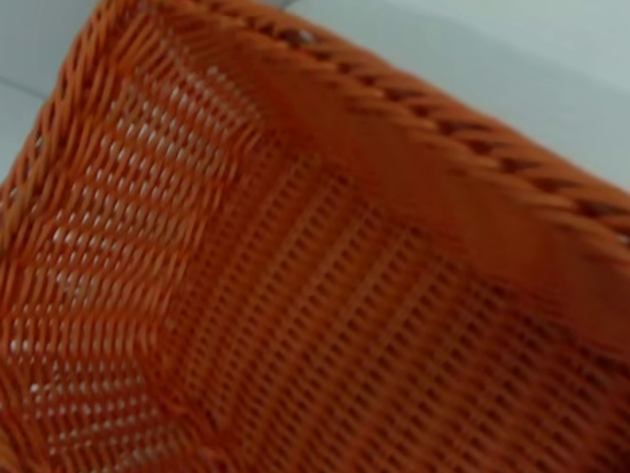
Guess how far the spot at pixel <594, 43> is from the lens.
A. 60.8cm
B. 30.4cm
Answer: B. 30.4cm
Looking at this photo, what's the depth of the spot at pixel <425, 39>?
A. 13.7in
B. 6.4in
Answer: A. 13.7in
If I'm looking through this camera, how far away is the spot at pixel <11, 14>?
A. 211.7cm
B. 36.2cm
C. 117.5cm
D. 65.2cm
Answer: B. 36.2cm
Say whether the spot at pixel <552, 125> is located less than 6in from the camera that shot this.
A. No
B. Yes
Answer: A. No
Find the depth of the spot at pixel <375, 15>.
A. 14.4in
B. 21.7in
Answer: A. 14.4in
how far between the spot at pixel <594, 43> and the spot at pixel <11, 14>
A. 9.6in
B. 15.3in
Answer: A. 9.6in
